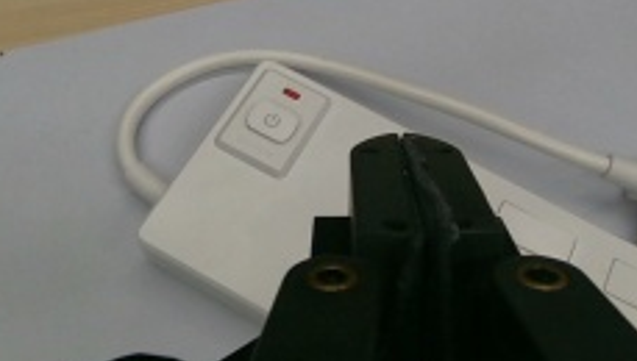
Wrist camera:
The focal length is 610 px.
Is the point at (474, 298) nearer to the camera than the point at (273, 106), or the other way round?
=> point at (474, 298)
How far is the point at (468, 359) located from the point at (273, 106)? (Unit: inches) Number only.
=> 6.3
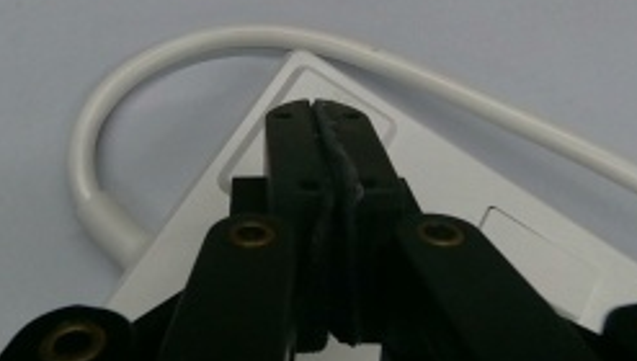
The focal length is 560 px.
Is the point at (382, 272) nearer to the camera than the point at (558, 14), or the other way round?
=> point at (382, 272)
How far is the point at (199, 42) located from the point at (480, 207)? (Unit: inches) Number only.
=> 3.5
